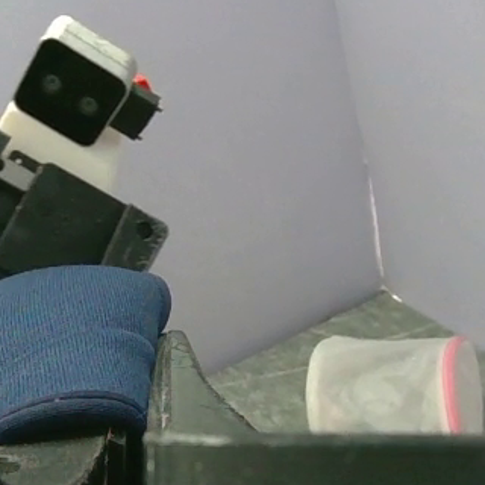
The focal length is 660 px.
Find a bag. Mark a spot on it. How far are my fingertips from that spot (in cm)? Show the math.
Where the fingertips would meet: pixel (156, 346), depth ≈ 14.9 cm
Bag: pixel (390, 387), depth ≈ 62.3 cm
Ahead = object depth - fingertip depth = 62.3 - 14.9 = 47.4 cm
Right of the fingertips ≈ 20.4 cm
Down from the fingertips ≈ 9.8 cm
Total distance = √(ahead² + right² + down²) = √(47.4² + 20.4² + 9.8²) = 52.5 cm
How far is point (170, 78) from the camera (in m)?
0.81
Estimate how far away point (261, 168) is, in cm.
89.3
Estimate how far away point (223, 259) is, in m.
0.91
